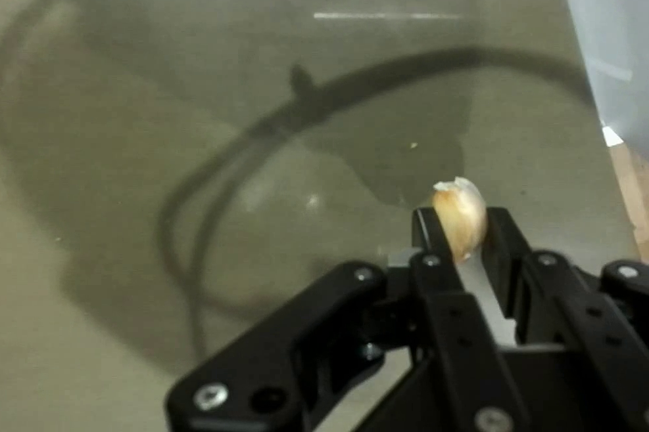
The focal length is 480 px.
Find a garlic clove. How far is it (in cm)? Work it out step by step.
Pixel: (457, 199)
Opposite edges: (450, 181), (476, 248)
Size in pixels = sqrt((476 - 450)**2 + (248 - 181)**2) = 72 px
Physical size ~ 2.5 cm
Distance = focal length * physical size / size in pixels = 480 * 2.5 / 72 = 16.7 cm
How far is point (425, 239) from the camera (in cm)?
14.5
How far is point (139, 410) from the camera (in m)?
0.22
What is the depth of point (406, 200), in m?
0.19
